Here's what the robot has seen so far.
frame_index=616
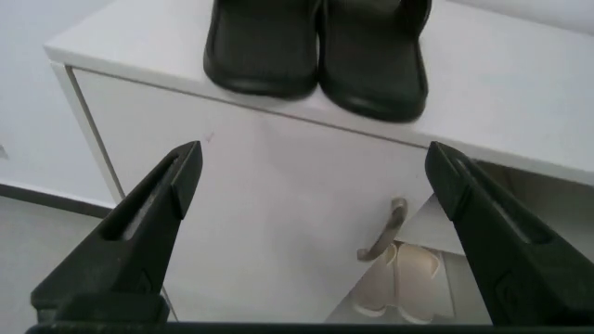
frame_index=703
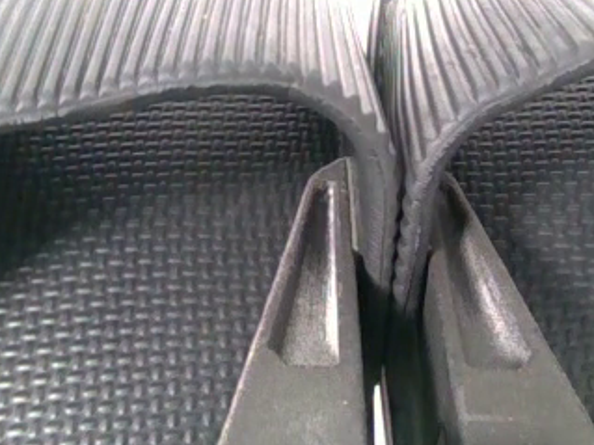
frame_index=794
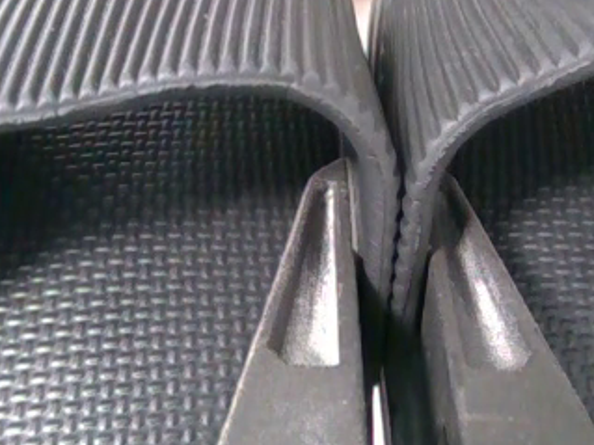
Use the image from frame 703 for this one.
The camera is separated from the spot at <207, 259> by 17 cm.
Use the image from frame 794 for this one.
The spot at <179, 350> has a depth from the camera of 12 cm.
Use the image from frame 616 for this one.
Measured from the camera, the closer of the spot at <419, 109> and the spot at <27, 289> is the spot at <419, 109>.
